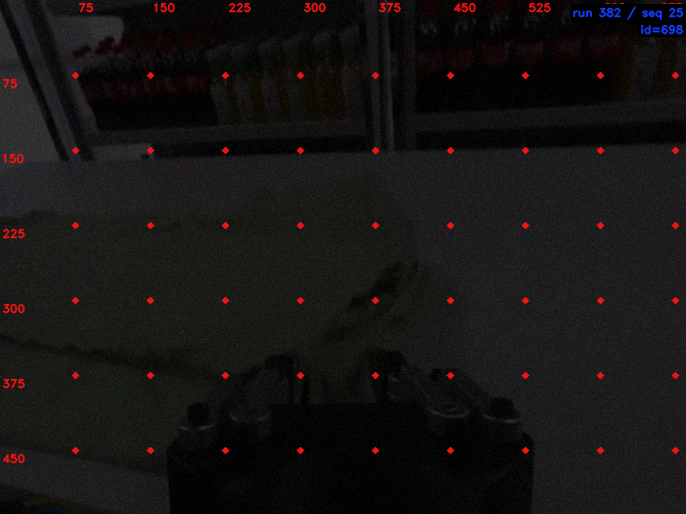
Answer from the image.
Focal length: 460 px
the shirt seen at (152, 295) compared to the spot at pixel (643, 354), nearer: spot at pixel (643, 354)
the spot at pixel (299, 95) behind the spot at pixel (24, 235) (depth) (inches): 23.3
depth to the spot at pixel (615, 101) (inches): 40.5
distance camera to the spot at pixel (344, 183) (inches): 23.8
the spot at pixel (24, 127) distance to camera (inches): 88.4
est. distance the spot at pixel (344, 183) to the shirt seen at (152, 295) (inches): 11.2
